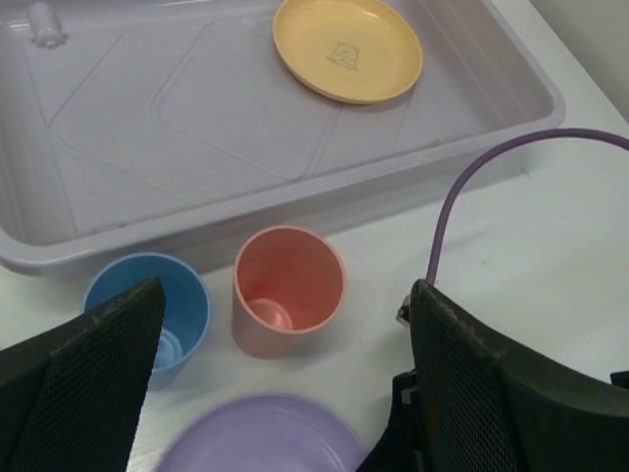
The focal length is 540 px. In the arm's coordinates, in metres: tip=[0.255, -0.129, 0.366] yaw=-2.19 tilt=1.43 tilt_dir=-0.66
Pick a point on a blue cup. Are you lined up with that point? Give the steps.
Blue cup: at (188, 300)
Where the gripper would land if it went straight down: (196, 460)
Error right in the picture ≈ -0.024 m
Error up in the picture ≈ 0.102 m
Picture right, in the arm's axes = (cos(yaw), sin(yaw)) = (cos(-2.19), sin(-2.19)) = (-0.580, -0.814)
Picture up, in the arm's axes = (-sin(yaw), cos(yaw)) = (0.814, -0.580)
Move = error right × picture right + error up × picture up = -0.024 × (-0.580, -0.814) + 0.102 × (0.814, -0.580) = (0.097, -0.040) m
Target = tip + move = (0.255, -0.129) + (0.097, -0.040) = (0.352, -0.169) m
Length of the move = √(0.097² + (-0.040)²) = 0.105 m
Lined up (within 0.02 m)? 0.105 ≥ 0.02, so no
